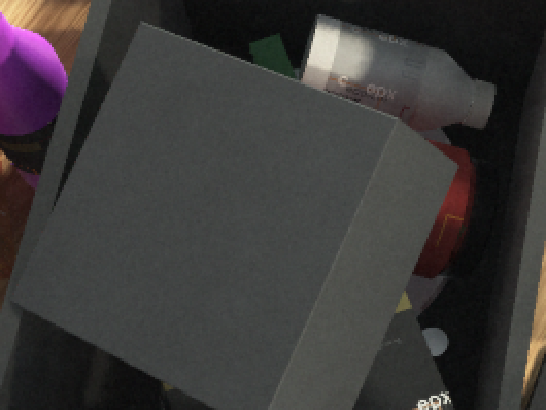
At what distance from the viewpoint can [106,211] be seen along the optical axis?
2.135 ft

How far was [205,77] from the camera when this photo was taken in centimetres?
64.3

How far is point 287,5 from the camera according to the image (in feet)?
2.794

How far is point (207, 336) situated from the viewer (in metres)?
0.611

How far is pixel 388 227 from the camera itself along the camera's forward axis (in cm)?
62.4

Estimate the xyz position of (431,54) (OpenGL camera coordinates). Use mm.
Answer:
(98, 94, -806)

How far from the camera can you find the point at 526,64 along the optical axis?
857mm

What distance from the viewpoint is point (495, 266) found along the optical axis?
0.876 m

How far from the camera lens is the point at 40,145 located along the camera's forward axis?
32.54 inches
